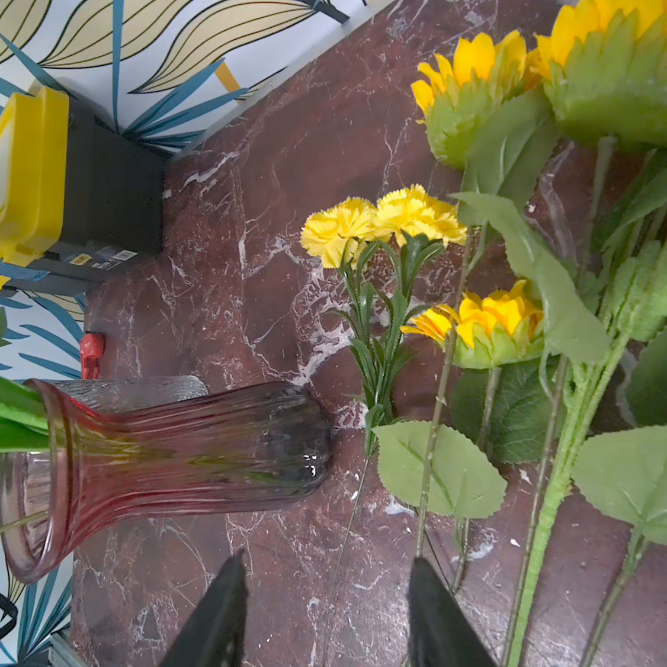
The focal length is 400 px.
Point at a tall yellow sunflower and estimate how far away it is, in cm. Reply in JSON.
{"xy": [654, 70], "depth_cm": 16.7}
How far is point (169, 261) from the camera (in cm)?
56.1
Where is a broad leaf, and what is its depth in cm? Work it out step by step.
Pixel: (575, 334)
Edge pixels: (485, 195), (593, 362)
Size in pixels = √((593 − 485)² + (362 − 195)²) = 199 px
Physical size ≈ 9.2 cm
Distance from the camera = focal length × physical size ÷ size in pixels = 400 × 9.2 ÷ 199 = 18.5 cm
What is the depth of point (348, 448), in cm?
34.5
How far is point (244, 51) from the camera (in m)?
0.44
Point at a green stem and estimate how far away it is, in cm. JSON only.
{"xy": [638, 544], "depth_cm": 21.7}
